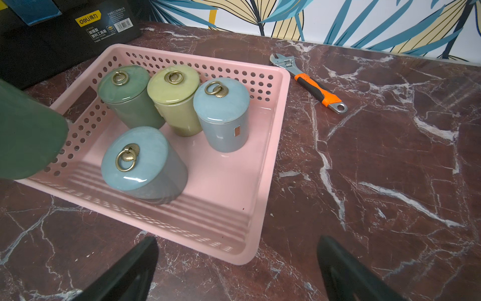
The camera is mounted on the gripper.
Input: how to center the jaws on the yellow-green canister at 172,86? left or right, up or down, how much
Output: Left by 9 centimetres and up by 5 centimetres.
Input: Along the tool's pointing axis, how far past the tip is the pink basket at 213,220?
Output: Approx. 11 centimetres.
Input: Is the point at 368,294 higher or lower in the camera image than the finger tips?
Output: Lower.
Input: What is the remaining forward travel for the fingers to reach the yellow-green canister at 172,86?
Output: Approx. 19 centimetres.
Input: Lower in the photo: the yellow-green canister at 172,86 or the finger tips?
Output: The finger tips.
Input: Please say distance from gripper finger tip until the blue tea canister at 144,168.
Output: Approx. 15 centimetres.
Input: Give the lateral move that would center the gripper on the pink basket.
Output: Left by 4 centimetres.
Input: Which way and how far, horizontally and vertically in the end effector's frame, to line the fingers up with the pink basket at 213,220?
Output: Left by 4 centimetres and down by 11 centimetres.
